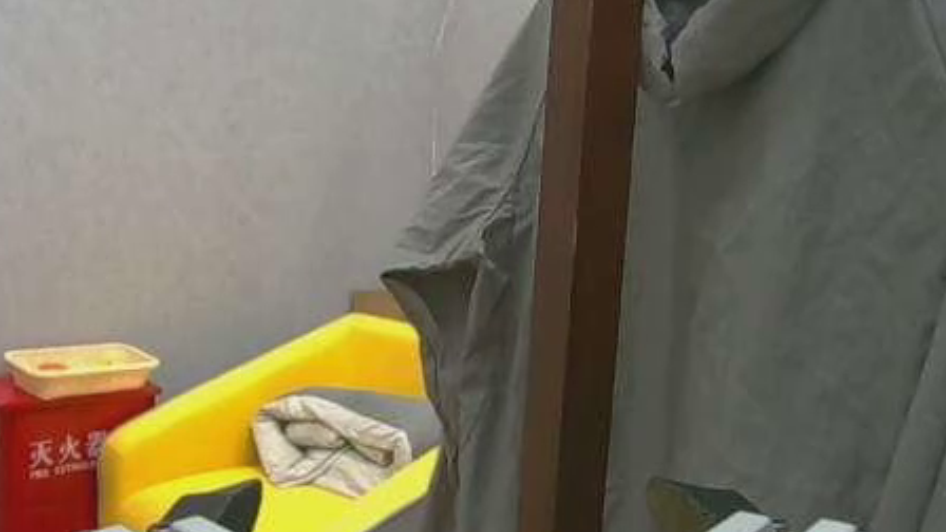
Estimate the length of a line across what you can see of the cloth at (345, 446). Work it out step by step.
Actual span ~ 23.4 cm
Edge pixels: (341, 492), (351, 391)
Span in the image = sqrt((351 - 341)**2 + (492 - 391)**2) = 101 px
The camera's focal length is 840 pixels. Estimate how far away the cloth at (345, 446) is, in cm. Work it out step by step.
Depth = focal length * actual span / span in the image = 840 * 23.4 / 101 = 194.6 cm
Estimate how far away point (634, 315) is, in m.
0.51
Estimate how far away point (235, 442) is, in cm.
189.1
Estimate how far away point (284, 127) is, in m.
2.26
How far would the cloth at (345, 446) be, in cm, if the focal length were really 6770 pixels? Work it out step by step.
Depth = focal length * actual span / span in the image = 6770 * 23.4 / 101 = 1568.5 cm
